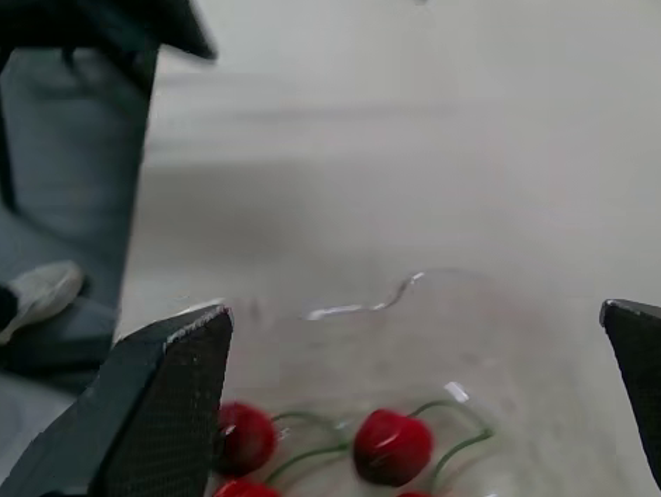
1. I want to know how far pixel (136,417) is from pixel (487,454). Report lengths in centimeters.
Around 20.3 centimeters.
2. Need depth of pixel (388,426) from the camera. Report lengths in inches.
Around 8.8 inches.
